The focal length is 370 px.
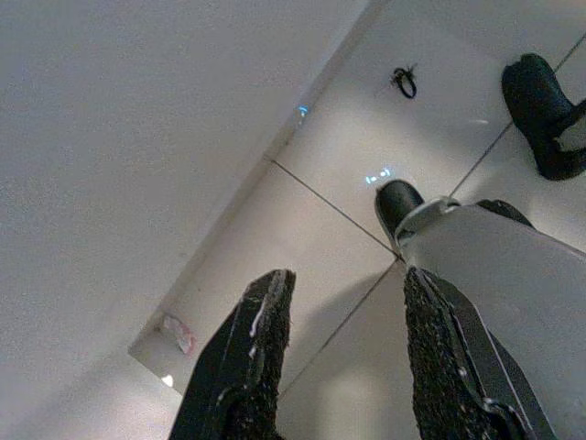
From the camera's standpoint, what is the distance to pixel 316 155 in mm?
637

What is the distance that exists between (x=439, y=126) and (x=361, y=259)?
25.6 cm

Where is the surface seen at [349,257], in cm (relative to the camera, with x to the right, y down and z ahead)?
(9.4, 6.6, 65.4)

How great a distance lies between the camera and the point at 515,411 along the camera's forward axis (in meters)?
0.065

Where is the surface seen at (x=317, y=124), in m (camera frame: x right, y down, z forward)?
(0.036, -0.160, 0.629)

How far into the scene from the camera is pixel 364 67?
1.977 feet

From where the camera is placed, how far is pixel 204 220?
51.0 cm

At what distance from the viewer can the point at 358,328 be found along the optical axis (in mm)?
668

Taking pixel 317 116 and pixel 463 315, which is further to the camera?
pixel 317 116

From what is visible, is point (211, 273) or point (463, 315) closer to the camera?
point (463, 315)

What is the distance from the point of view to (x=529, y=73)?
0.556 metres

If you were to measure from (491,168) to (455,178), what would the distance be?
0.058 metres

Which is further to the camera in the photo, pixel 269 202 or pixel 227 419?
pixel 269 202

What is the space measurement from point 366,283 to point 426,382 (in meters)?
0.575

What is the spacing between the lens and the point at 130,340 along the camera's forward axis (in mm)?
596

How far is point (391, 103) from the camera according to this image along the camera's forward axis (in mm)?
606

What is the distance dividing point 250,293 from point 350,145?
22.06 inches

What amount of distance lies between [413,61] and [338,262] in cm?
35.1

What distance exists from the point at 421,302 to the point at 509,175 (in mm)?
603

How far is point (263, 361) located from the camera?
0.080 meters

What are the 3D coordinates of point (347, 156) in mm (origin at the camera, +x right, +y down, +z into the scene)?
(87, -106, 630)
